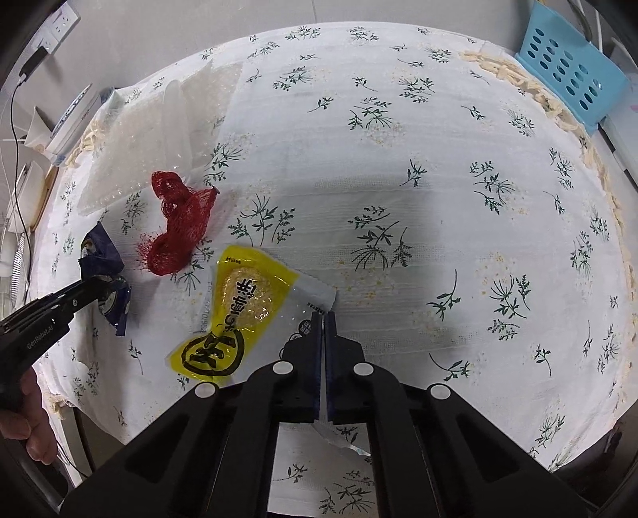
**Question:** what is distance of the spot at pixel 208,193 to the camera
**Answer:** 5.5 inches.

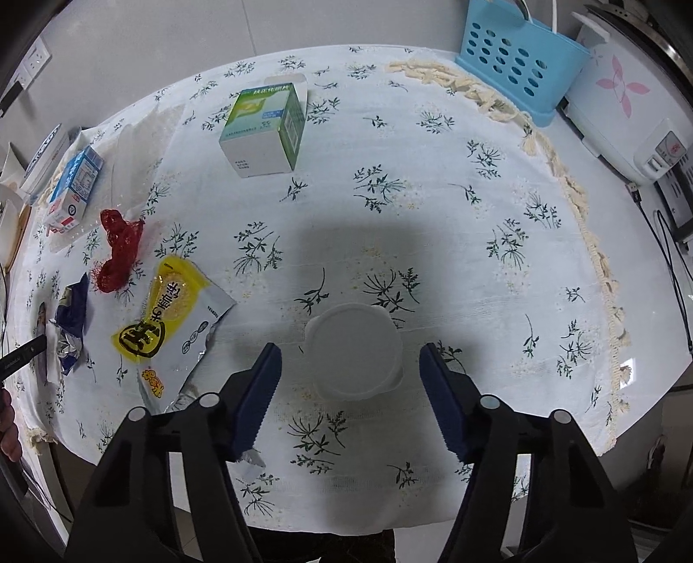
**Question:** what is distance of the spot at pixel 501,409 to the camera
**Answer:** 2.6 inches.

